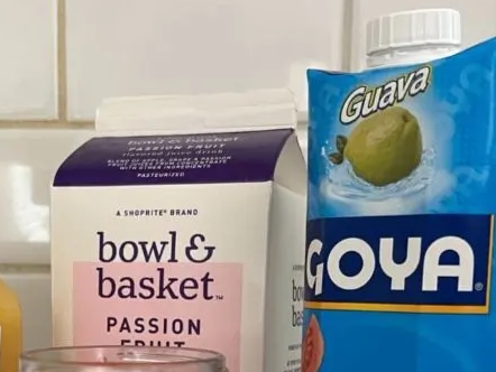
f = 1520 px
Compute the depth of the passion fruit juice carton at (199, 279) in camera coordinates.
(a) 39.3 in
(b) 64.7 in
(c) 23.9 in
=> c
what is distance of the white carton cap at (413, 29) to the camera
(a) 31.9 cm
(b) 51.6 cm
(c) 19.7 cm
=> b
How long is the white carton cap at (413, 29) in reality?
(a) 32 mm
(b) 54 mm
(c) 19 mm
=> a
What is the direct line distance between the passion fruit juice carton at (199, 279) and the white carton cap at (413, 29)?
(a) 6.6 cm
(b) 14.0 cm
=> b
